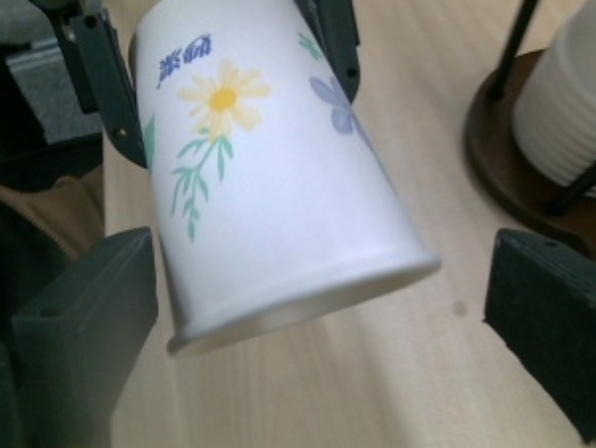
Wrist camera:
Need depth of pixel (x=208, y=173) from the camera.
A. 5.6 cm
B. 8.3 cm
B. 8.3 cm
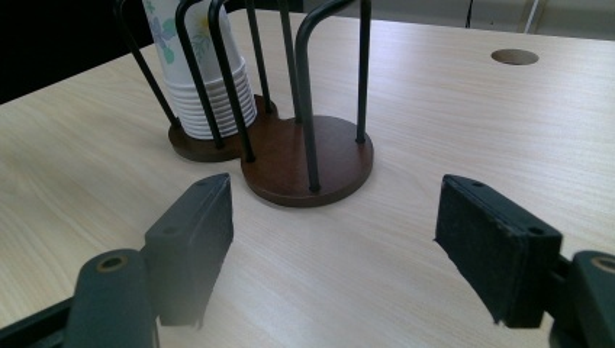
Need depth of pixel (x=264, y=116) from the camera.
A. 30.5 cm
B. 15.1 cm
A. 30.5 cm
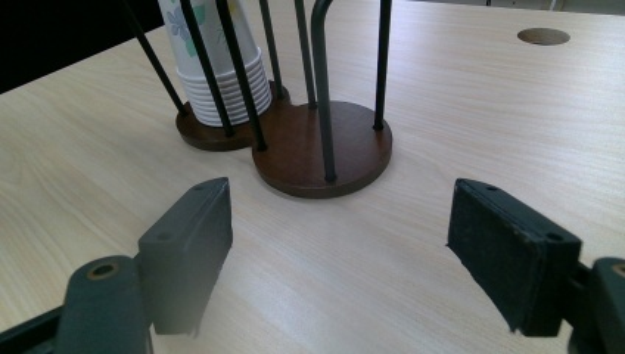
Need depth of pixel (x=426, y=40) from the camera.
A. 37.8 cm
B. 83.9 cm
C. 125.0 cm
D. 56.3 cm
A. 37.8 cm
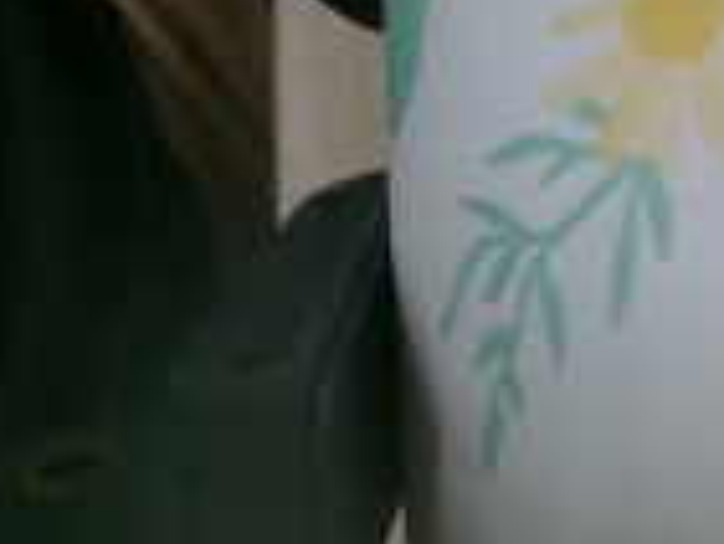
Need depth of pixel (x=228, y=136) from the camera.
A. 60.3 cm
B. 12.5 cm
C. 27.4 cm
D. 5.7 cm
C. 27.4 cm
